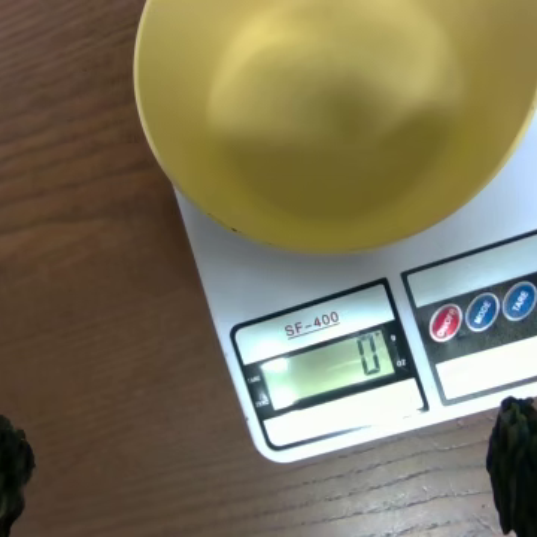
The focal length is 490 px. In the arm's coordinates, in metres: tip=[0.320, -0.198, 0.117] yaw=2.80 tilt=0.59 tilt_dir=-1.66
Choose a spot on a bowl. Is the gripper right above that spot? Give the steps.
Bowl: pixel (343, 120)
Where the gripper would land: (298, 379)
Gap right in the picture: about 0.020 m
Gap up in the picture: about 0.099 m
Picture right, in the arm's axes = (cos(yaw), sin(yaw)) = (cos(2.80), sin(2.80)) = (-0.942, 0.335)
Picture up, in the arm's axes = (-sin(yaw), cos(yaw)) = (-0.335, -0.942)
Move = gap right * picture right + gap up * picture up = 0.020 * (-0.942, 0.335) + 0.099 * (-0.335, -0.942) = (-0.052, -0.087) m
Goal = tip + move = (0.320, -0.198) + (-0.052, -0.087) = (0.268, -0.285) m
Distance to move = sqrt((-0.052)^2 + (-0.087)^2) = 0.101 m
Lined up (within 0.02 m)? 0.101 >= 0.02, so no
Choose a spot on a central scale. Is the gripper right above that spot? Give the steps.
Central scale: pixel (492, 358)
Where the gripper would land: (298, 379)
Gap right in the picture: about 0.076 m
Gap up in the picture: about 0.010 m
Picture right, in the arm's axes = (cos(yaw), sin(yaw)) = (cos(2.80), sin(2.80)) = (-0.942, 0.335)
Picture up, in the arm's axes = (-sin(yaw), cos(yaw)) = (-0.335, -0.942)
Move = gap right * picture right + gap up * picture up = 0.076 * (-0.942, 0.335) + 0.010 * (-0.335, -0.942) = (-0.075, 0.016) m
Goal = tip + move = (0.320, -0.198) + (-0.075, 0.016) = (0.245, -0.182) m
Distance to move = sqrt((-0.075)^2 + 0.016^2) = 0.077 m
Lined up (within 0.02 m)? 0.077 >= 0.02, so no
